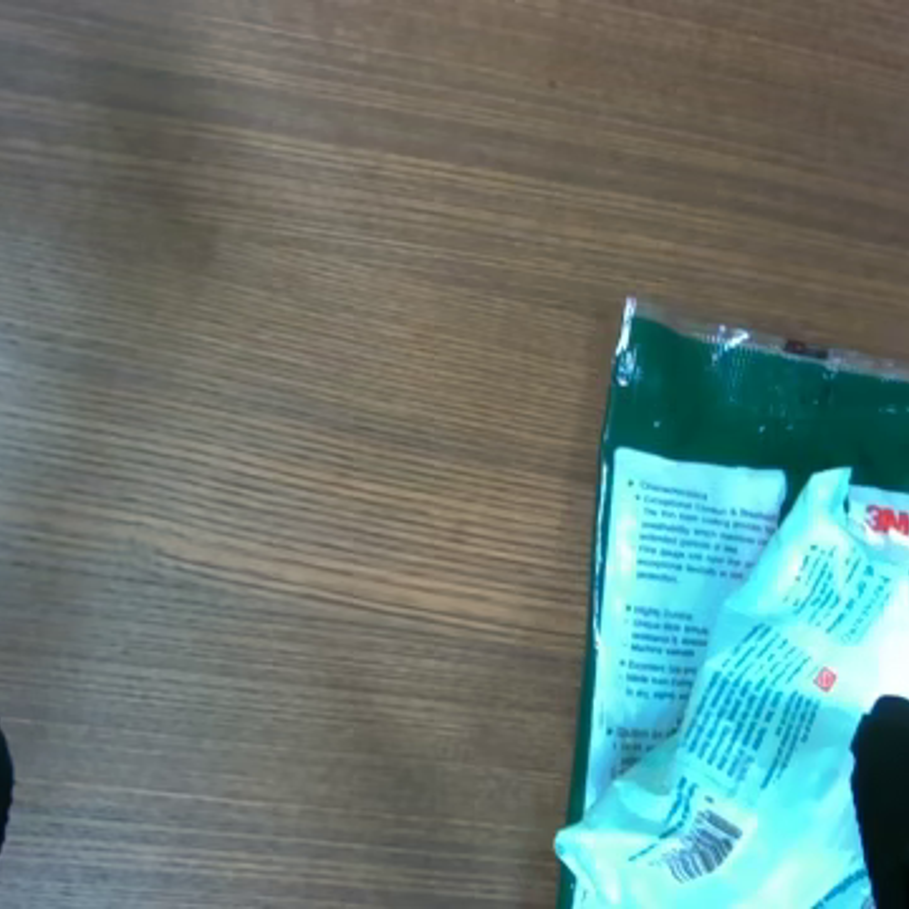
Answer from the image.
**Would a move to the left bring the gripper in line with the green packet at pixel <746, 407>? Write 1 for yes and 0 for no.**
0

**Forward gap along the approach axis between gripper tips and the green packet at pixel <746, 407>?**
About 15.7 centimetres

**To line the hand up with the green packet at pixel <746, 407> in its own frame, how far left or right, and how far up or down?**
9.3 centimetres to the right and 2.3 centimetres down

